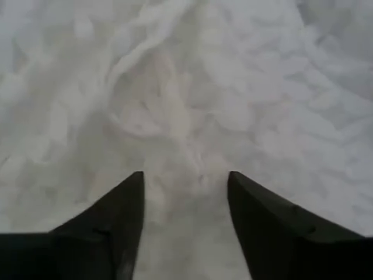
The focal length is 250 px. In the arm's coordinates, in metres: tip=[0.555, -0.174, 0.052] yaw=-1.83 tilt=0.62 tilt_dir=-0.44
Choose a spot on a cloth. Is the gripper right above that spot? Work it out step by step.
Cloth: at (182, 117)
Spot straight below the gripper: (178, 187)
Error right in the image ≈ 0.003 m
Error up in the image ≈ 0.037 m
Image right, in the arm's axes = (cos(yaw), sin(yaw)) = (cos(-1.83), sin(-1.83)) = (-0.256, -0.967)
Image up, in the arm's axes = (-sin(yaw), cos(yaw)) = (0.967, -0.256)
Move = error right × image right + error up × image up = 0.003 × (-0.256, -0.967) + 0.037 × (0.967, -0.256) = (0.035, -0.012) m
Target = tip + move = (0.555, -0.174) + (0.035, -0.012) = (0.590, -0.186) m
Length of the move = √(0.035² + (-0.012)²) = 0.037 m
Lined up (within 0.02 m)? 0.037 ≥ 0.02, so no
